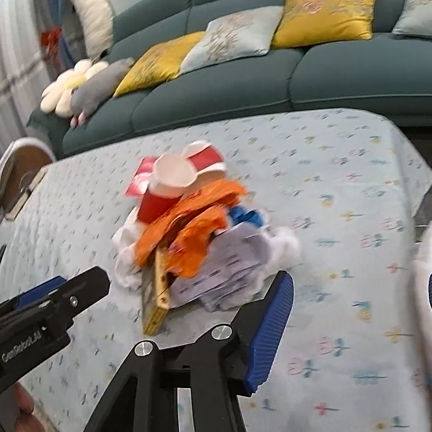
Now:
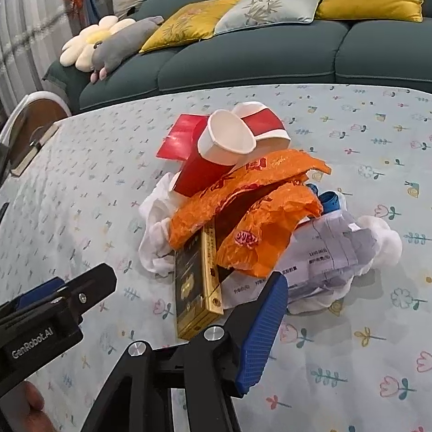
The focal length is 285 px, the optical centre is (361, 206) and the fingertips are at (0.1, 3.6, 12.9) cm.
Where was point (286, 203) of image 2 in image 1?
[200, 220]
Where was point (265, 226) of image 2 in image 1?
[187, 239]
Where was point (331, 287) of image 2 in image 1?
[245, 285]
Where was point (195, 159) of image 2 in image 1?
[148, 195]
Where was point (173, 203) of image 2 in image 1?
[138, 230]
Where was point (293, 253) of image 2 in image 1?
[216, 259]
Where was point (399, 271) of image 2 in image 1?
[308, 270]
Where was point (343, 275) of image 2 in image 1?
[250, 274]
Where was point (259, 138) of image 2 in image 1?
[200, 173]
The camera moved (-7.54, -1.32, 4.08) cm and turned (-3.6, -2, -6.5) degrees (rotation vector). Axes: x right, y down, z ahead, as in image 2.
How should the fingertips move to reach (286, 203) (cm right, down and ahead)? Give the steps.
Same point in image 1: (200, 220)
Lens distortion: too large to triangulate
Estimated depth ≈ 16.0 cm
Right of the camera = (x − centre x) × depth / focal length = (286 − 361) × 16.0 / 285 = -4.2 cm
Down from the camera = (y − centre y) × depth / focal length = (203 − 206) × 16.0 / 285 = -0.2 cm
Offset = (right, down, depth) − fingertips = (-4.2, -0.2, 16.0) − (0.1, 3.6, 12.9) = (-4.3, -3.8, 3.1) cm
Would the fingertips close on that exact spot? no
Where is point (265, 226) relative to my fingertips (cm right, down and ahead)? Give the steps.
Same point in image 1: (187, 239)
Lens distortion: too large to triangulate
Estimated depth ≈ 15.6 cm
Right of the camera ≈ -5.5 cm
Down from the camera ≈ 1.2 cm
Offset = (right, down, depth) − fingertips = (-5.5, 1.2, 15.6) − (0.1, 3.6, 12.9) = (-5.6, -2.4, 2.7) cm
Would the fingertips close on that exact spot? no
